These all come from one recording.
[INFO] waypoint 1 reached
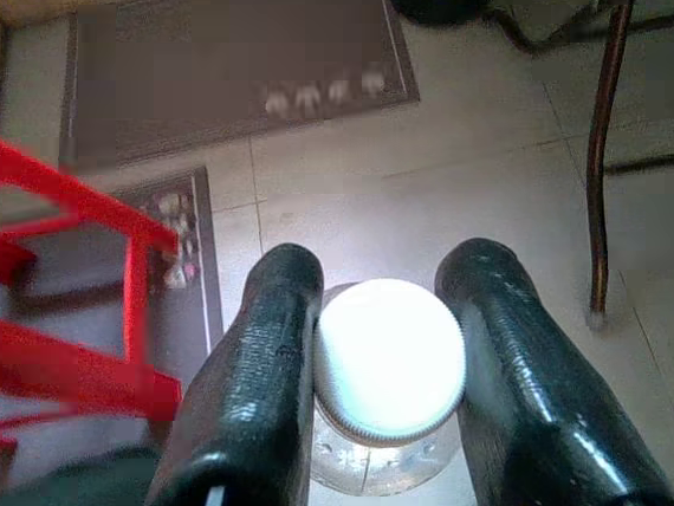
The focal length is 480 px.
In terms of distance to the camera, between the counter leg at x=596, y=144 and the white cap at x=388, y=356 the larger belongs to the counter leg.
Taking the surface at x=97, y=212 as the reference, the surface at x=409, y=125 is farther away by 17.8 centimetres.
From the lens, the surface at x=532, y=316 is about 7.0 centimetres away.
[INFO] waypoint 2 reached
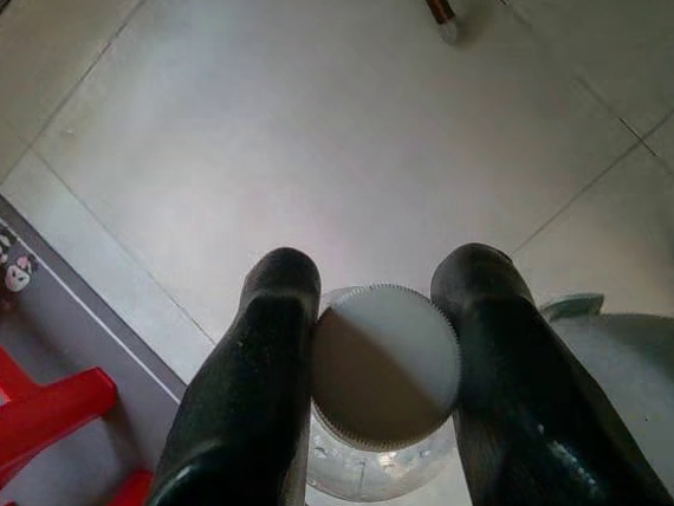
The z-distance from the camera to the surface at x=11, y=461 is 57.8 centimetres.
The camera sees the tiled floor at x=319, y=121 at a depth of 61.0 centimetres.
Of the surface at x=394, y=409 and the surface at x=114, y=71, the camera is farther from the surface at x=114, y=71.
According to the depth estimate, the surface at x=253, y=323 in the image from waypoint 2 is 7.0 centimetres from the camera.
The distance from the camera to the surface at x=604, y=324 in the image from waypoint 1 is 74.3 centimetres.
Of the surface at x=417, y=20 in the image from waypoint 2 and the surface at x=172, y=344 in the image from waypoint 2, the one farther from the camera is the surface at x=172, y=344 in the image from waypoint 2.
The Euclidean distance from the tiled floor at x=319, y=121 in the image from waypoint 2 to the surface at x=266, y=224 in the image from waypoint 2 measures 15.1 centimetres.
